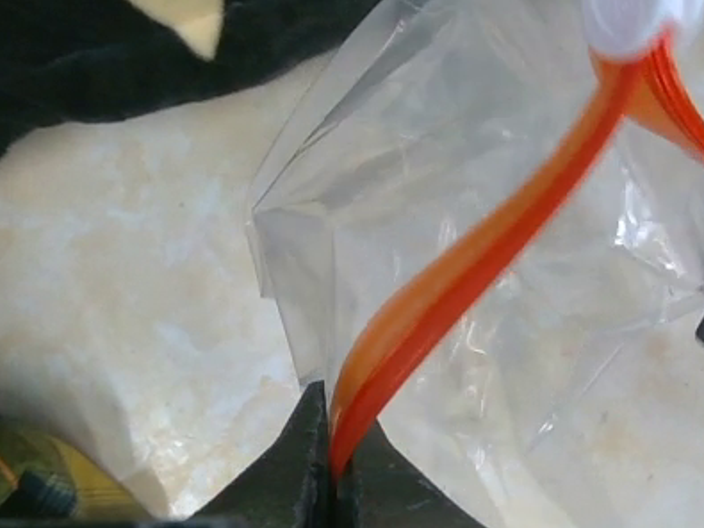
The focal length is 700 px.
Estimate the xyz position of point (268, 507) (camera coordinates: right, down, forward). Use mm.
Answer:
(-10, 30, 83)

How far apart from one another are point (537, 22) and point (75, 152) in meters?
0.236

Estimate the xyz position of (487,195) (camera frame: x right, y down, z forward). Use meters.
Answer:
(0.065, -0.033, 0.341)

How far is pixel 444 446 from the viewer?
34.4 cm

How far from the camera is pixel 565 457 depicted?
1.120 ft

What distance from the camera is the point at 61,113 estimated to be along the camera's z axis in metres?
0.297

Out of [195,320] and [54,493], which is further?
[195,320]

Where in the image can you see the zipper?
(503,227)

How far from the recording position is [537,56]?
1.113 feet

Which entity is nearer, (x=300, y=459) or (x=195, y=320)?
(x=300, y=459)

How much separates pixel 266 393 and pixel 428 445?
8.6cm

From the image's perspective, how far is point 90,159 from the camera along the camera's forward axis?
1.171ft

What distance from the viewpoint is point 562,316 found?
1.115 feet

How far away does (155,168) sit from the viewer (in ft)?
1.163

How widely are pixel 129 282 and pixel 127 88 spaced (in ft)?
0.359

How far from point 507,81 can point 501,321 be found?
0.115 metres

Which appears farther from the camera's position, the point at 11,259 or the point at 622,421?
the point at 11,259

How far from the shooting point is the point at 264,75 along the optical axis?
297 millimetres
